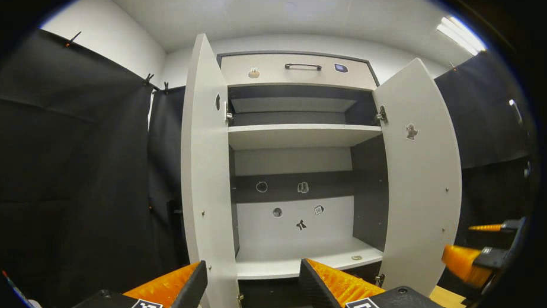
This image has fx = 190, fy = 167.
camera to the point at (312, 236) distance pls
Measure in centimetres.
70.1
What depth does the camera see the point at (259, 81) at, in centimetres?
53.9
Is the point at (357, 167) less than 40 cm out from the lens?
No
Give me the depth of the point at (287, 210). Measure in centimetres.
71.4
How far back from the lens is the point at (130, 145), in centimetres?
70.8
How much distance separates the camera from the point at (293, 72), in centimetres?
55.4
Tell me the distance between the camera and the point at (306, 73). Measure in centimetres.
55.5
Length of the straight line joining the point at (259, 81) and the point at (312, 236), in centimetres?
68.3
